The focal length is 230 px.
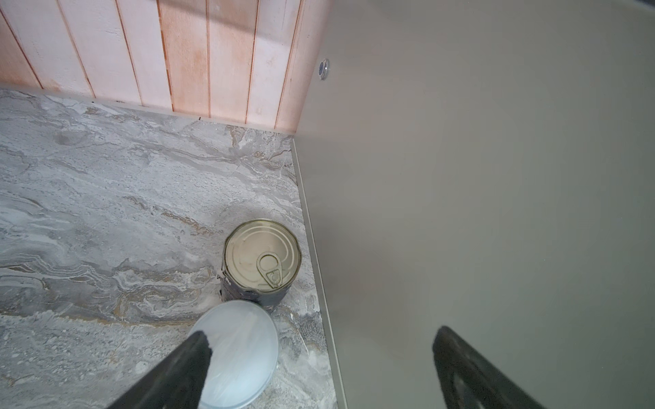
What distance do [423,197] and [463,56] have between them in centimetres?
8.3

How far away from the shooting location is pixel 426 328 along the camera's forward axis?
0.516 feet

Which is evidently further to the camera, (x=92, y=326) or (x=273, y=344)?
(x=92, y=326)

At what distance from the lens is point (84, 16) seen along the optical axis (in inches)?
13.01

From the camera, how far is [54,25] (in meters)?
0.33

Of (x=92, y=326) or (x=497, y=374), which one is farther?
(x=92, y=326)

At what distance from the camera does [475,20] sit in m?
0.13

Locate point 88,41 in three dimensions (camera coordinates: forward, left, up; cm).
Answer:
(35.1, 35.6, 24.5)

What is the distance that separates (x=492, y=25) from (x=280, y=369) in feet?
1.08

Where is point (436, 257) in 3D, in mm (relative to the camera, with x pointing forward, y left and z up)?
(151, -76, -29)

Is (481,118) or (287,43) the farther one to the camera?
(287,43)

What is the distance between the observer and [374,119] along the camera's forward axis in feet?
0.72

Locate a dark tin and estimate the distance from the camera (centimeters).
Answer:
(262, 255), 21.8 centimeters

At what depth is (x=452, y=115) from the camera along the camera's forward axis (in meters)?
0.14

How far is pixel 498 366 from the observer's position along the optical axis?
4.55 inches

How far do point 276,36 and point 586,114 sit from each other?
0.44 m

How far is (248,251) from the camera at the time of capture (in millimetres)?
218

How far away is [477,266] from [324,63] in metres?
0.32
